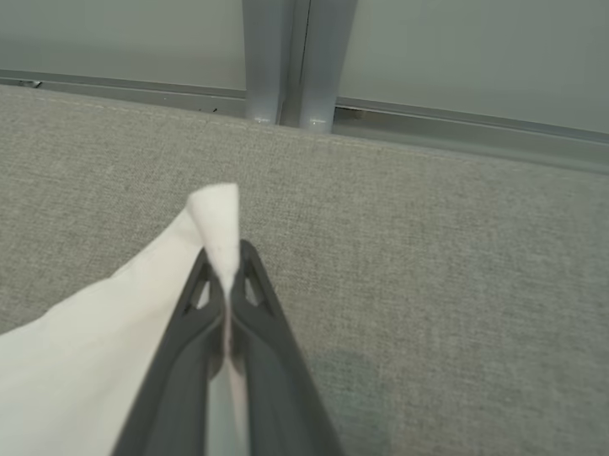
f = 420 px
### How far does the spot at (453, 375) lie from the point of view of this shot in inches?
5.4 in.

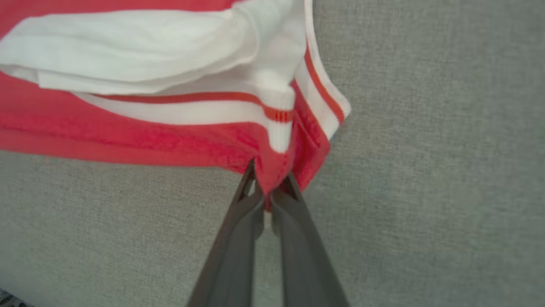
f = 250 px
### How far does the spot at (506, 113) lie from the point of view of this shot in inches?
5.3 in.

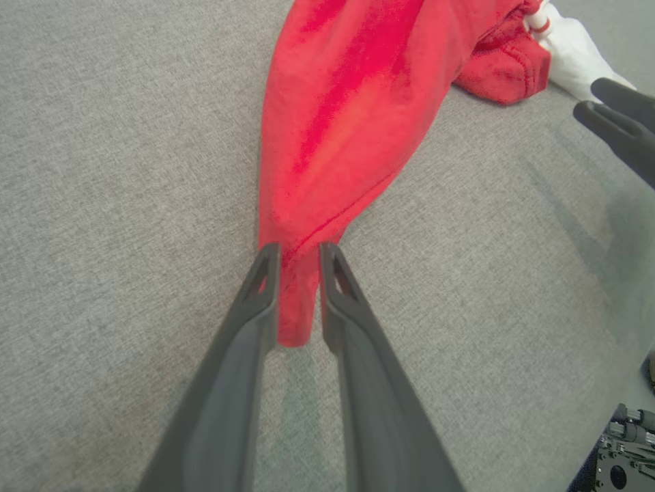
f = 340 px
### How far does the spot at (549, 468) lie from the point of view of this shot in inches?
7.1 in.

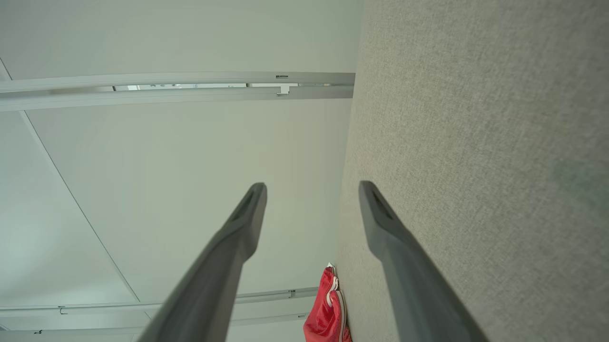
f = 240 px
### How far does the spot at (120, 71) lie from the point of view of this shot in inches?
24.9 in.

